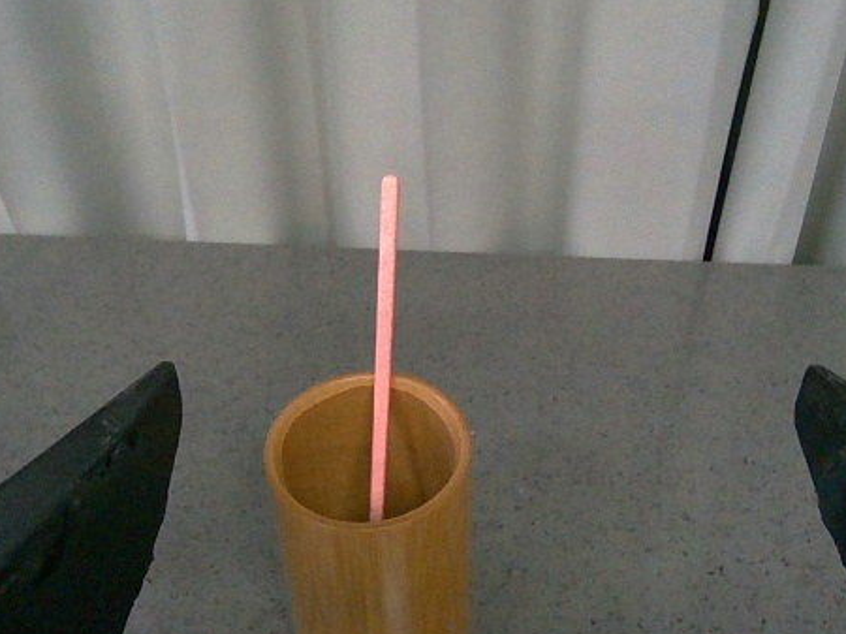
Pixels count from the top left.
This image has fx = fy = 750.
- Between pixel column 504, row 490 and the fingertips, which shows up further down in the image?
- Pixel column 504, row 490 is further down in the image.
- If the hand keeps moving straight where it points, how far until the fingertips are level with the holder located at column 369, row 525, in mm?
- In the pointing direction, the distance still to close between the jaws and the holder located at column 369, row 525 is 96 millimetres.
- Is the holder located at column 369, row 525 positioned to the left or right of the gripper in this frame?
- Measured against the claw, the holder located at column 369, row 525 lies left.
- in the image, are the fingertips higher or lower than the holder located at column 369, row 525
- In the image, the fingertips appear higher than the holder located at column 369, row 525.
